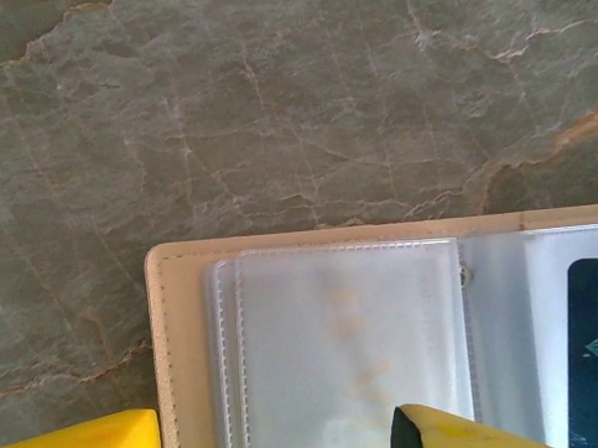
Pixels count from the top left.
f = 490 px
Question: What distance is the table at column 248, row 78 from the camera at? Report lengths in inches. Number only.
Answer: 5.0

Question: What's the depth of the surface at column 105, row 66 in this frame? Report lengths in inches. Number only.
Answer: 4.7

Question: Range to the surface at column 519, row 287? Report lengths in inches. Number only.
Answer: 5.1

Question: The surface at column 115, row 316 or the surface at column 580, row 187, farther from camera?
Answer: surface at column 580, row 187

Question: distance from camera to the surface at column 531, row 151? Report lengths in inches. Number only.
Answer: 5.7

